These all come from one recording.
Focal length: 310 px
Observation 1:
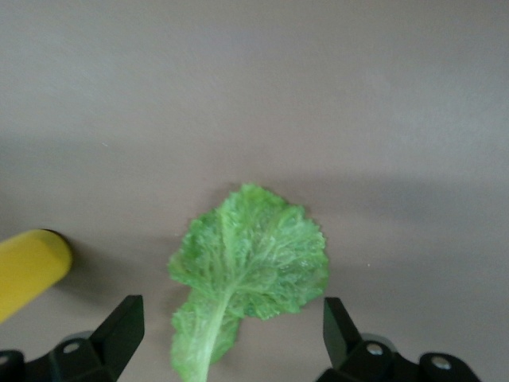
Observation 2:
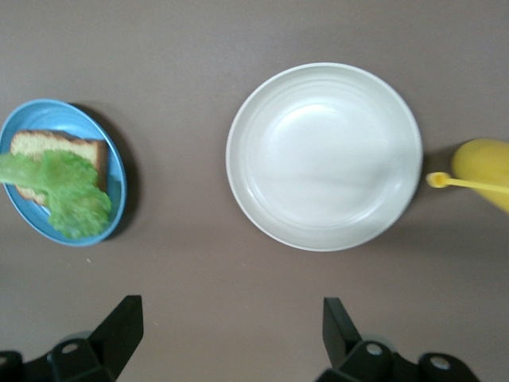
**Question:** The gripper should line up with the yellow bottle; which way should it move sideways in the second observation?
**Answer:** right

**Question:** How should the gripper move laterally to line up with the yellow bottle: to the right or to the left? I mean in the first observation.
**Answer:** left

